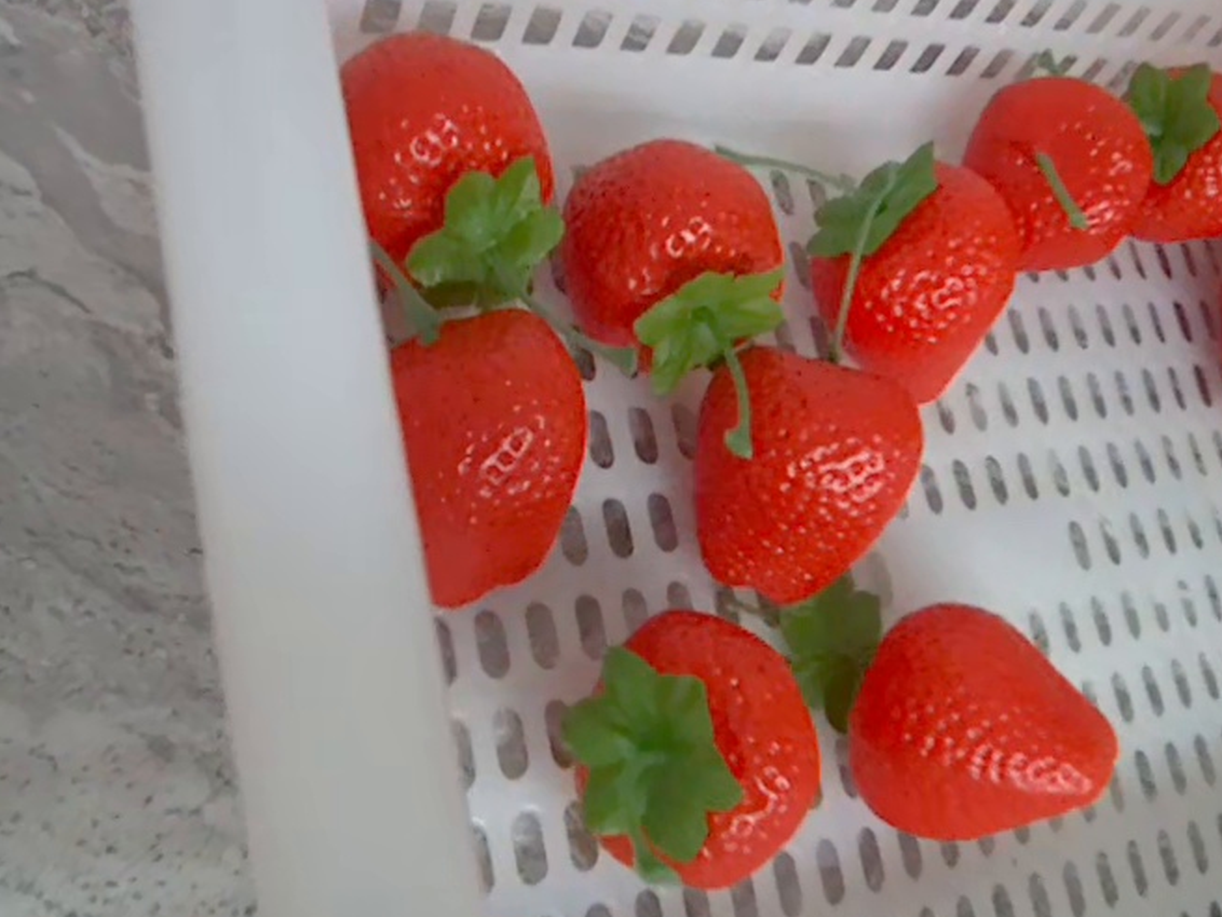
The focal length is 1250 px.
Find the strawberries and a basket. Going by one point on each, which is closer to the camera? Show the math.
Strawberries: at (801, 478), depth ≈ 20.4 cm
Basket: at (235, 308), depth ≈ 10.3 cm
Comparison: 10.3 < 20.4
Closer: basket
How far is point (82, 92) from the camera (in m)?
0.211
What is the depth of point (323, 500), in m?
0.101
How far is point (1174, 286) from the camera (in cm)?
30.4
